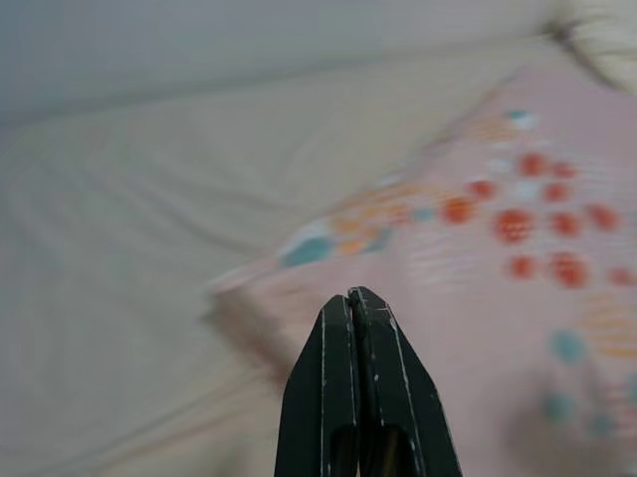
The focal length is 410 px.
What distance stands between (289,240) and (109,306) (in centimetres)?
26.8

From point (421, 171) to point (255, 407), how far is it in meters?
0.307

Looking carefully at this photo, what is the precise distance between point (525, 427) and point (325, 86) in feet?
2.297

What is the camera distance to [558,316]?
13.57 inches

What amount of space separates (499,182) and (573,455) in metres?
0.249

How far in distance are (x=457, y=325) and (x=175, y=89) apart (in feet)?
2.563

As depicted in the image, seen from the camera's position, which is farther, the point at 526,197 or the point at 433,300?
the point at 526,197

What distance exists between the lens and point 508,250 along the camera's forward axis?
0.372m

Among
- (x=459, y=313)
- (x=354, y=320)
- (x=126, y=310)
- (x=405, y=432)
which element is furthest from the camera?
(x=126, y=310)

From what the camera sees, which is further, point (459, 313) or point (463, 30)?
point (463, 30)

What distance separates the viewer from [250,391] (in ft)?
1.439

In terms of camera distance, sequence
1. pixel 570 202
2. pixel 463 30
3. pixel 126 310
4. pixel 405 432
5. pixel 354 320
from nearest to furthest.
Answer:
pixel 405 432, pixel 354 320, pixel 570 202, pixel 126 310, pixel 463 30

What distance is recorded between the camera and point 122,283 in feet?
1.783

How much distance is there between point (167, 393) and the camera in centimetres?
44.5

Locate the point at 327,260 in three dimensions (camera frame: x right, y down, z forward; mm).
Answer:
(6, 23, 376)

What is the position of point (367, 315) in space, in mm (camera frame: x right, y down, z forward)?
(10, 17, 88)

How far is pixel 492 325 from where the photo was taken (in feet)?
1.101

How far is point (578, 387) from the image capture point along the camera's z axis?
32.3 cm

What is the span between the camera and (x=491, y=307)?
0.343 meters

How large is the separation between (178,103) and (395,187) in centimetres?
59.3

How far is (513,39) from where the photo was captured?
888 mm

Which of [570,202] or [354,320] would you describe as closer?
[354,320]

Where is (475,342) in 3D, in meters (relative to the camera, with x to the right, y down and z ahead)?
(0.124, 0.086, 0.329)
